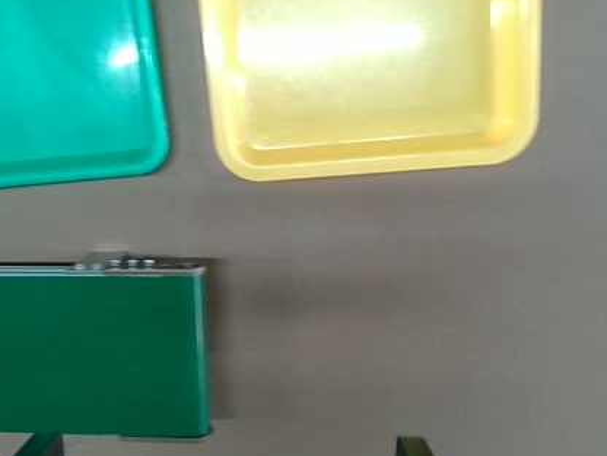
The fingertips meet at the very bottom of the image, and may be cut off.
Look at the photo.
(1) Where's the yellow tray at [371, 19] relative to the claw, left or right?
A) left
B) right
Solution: B) right
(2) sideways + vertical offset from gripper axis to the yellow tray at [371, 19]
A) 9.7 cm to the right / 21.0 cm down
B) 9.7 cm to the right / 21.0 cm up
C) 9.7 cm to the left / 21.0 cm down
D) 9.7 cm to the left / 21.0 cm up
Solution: B) 9.7 cm to the right / 21.0 cm up
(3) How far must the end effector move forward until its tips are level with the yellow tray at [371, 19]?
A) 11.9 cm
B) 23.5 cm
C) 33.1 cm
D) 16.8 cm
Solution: C) 33.1 cm
